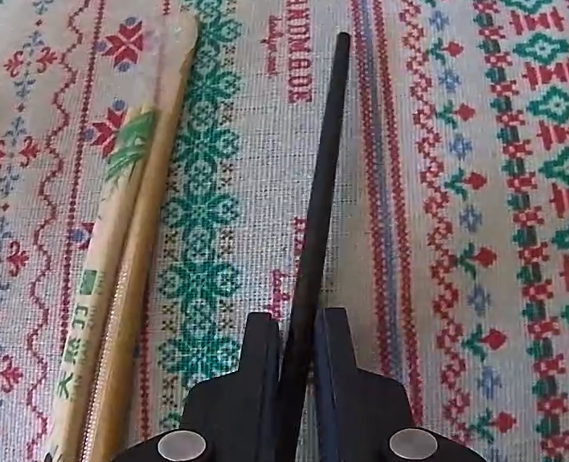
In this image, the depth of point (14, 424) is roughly 133 millimeters.
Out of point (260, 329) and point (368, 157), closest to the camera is point (260, 329).
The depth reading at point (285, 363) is 126 millimeters.
